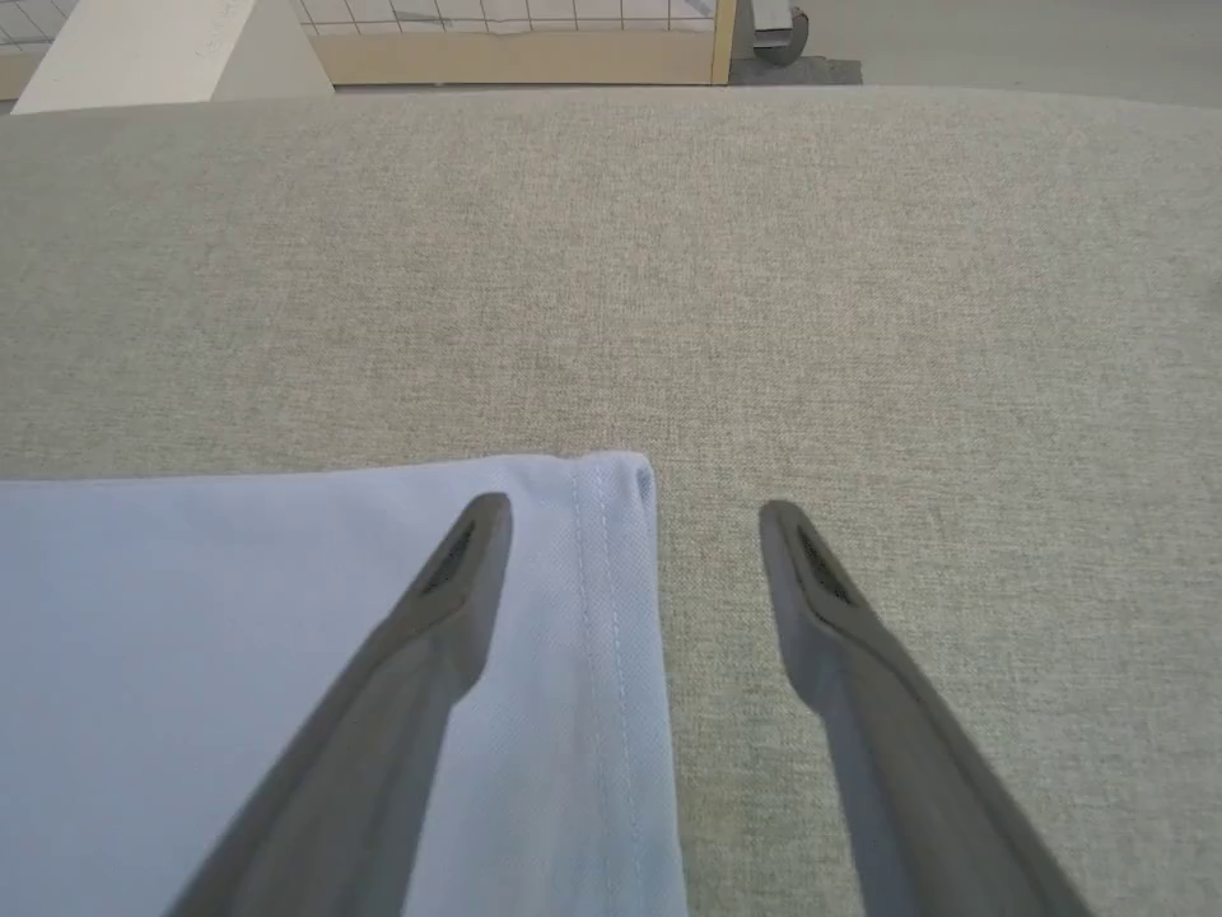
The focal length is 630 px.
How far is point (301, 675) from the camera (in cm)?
14.9
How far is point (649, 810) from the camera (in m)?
0.134
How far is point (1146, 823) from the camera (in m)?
0.128
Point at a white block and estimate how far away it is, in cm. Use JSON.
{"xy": [167, 52], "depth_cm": 60.1}
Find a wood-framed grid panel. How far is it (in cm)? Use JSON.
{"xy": [511, 52], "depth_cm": 69.6}
